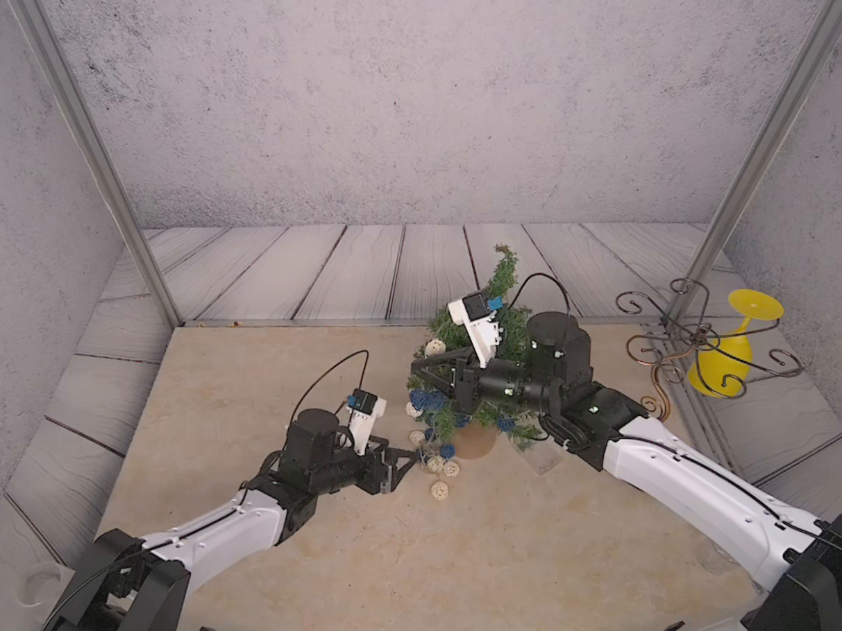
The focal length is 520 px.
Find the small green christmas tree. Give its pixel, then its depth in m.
(475, 435), 0.974 m
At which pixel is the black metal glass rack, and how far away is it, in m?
(681, 320), 1.242 m
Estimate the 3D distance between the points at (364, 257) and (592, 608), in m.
0.79
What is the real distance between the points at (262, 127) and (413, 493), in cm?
70.9
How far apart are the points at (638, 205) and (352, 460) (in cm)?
77.3
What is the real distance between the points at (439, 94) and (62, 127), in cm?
63.9
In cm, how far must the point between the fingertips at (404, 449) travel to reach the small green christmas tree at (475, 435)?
18.1
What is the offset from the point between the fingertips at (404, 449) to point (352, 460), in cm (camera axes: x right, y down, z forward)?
-7.6, 0.0, -9.3
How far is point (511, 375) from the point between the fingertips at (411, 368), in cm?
14.1
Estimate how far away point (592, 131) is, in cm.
93.8
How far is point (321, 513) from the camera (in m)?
0.94
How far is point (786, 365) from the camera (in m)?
0.72
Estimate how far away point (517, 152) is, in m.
0.97
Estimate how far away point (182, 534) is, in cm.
51.2
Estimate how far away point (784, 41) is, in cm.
82.8
